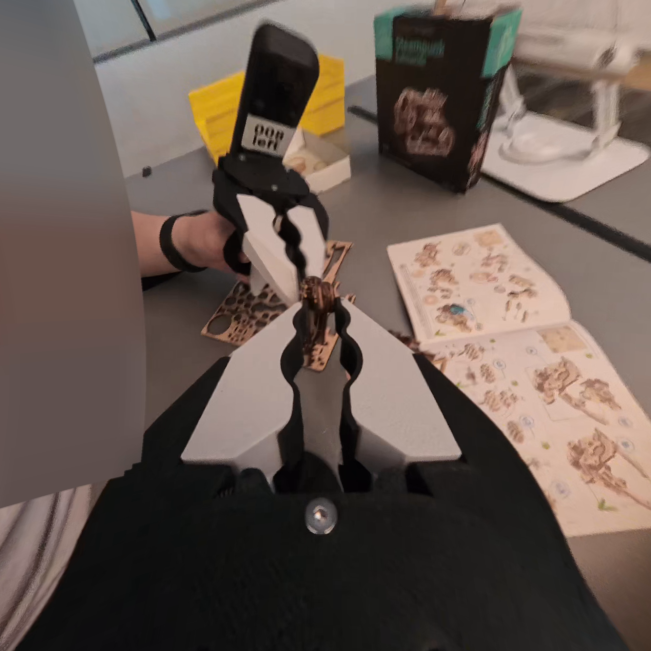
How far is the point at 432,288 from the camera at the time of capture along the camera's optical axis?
0.977 feet

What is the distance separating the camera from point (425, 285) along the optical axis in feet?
1.00

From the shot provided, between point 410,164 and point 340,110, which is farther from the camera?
point 340,110

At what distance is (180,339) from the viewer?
0.33 metres

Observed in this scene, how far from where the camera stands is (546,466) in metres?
0.20

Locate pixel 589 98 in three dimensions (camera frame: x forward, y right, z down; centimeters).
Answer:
(71.6, 69.2, -59.6)

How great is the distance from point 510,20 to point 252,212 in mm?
306

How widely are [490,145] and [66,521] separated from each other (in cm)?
70.3

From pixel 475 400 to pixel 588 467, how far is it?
0.258ft

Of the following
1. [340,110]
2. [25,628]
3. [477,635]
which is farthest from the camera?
[340,110]

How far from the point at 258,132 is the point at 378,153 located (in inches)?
13.89

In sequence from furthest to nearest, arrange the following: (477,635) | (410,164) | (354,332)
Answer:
(410,164) → (354,332) → (477,635)

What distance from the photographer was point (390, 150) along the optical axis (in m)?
0.46

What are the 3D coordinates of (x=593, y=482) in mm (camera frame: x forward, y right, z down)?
(186, 183, 107)

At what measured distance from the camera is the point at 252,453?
0.07 m

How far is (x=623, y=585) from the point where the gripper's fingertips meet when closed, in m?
0.24

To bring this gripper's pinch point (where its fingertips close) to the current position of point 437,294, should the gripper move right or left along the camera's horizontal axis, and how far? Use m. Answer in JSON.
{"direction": "right", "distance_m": 0.121}

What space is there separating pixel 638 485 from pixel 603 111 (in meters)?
0.39

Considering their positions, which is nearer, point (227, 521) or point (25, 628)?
point (227, 521)

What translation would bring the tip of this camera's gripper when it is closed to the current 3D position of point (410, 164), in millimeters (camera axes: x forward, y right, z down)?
(286, 139, -245)

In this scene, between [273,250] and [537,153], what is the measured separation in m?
0.44

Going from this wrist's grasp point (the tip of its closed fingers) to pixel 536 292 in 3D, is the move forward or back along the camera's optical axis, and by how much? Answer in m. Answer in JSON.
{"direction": "forward", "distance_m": 0.114}

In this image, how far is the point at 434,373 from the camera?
88 millimetres

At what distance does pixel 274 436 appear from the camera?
0.07 metres

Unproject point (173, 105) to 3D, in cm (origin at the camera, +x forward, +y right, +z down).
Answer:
(218.8, -122.1, -176.2)

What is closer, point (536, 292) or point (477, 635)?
point (477, 635)

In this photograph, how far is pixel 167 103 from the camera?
2172 millimetres
